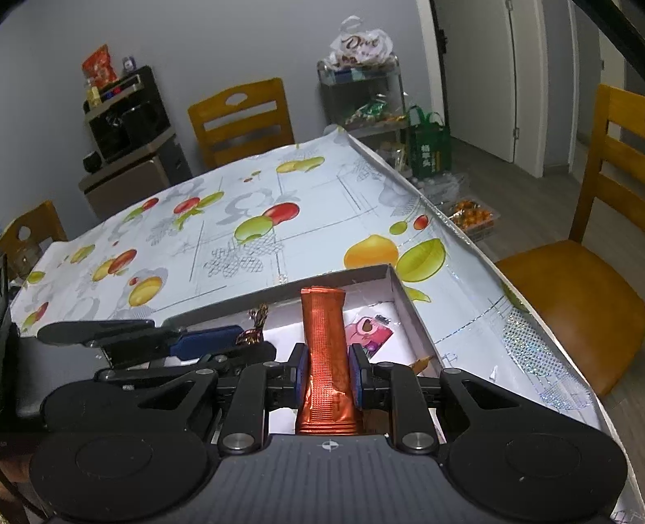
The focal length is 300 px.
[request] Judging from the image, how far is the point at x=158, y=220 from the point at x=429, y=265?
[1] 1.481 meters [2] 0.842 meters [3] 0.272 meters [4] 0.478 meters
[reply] [4] 0.478 meters
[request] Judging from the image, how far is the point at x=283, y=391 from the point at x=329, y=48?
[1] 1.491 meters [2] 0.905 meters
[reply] [1] 1.491 meters
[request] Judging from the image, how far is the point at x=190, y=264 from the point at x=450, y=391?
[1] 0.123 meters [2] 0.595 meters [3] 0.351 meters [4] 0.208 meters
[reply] [3] 0.351 meters
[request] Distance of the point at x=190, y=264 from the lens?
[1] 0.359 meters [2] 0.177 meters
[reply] [1] 0.359 meters
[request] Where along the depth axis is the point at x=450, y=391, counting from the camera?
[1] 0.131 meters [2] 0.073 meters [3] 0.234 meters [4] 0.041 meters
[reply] [2] 0.073 meters
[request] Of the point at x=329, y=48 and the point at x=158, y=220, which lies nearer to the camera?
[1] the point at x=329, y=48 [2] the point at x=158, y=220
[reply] [2] the point at x=158, y=220
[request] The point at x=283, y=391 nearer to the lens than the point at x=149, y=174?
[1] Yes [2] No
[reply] [1] Yes
